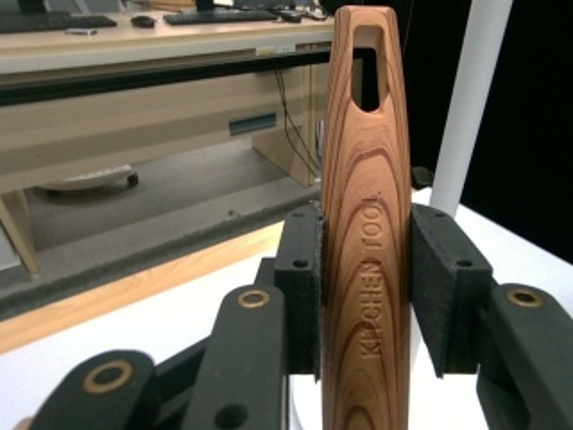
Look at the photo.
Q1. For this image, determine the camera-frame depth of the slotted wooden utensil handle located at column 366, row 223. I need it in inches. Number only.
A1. 3.7

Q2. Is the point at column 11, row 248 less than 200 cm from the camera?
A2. Yes.

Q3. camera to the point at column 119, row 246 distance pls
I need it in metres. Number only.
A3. 1.630

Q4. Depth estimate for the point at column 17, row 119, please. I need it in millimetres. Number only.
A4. 1263

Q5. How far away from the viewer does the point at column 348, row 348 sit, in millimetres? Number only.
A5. 93

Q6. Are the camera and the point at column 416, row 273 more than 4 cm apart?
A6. Yes.

